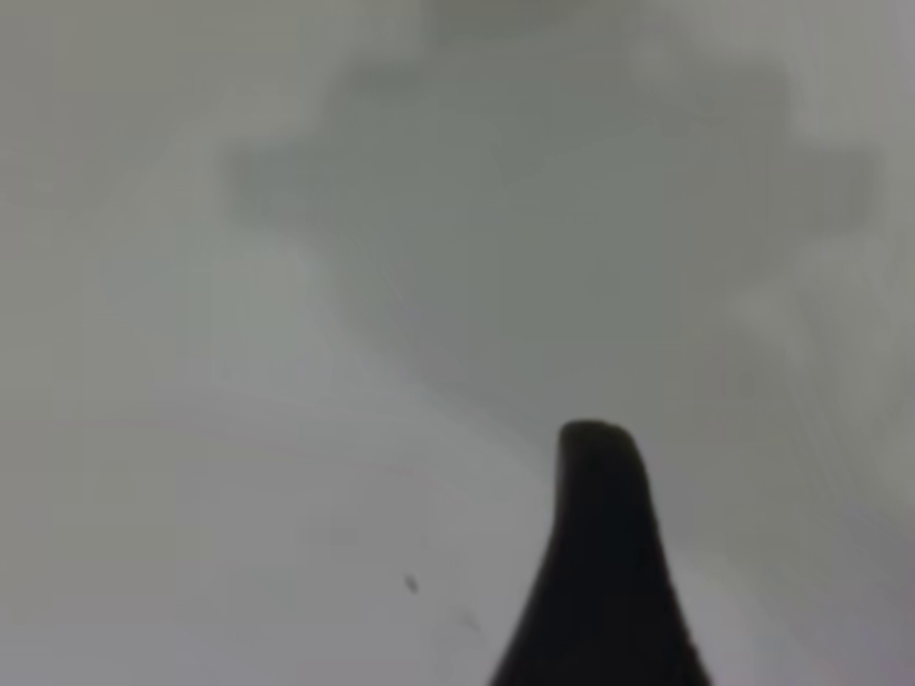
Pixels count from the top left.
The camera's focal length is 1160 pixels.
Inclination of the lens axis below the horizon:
66 deg
